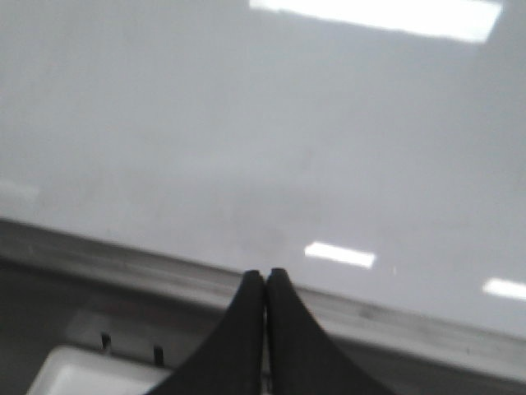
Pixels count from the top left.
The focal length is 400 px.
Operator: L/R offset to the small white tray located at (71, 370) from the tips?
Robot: left: 0.145 metres
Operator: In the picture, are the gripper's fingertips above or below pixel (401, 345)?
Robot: above
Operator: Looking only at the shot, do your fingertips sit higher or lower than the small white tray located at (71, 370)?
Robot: higher
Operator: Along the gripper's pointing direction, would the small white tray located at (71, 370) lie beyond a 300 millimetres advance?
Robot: no
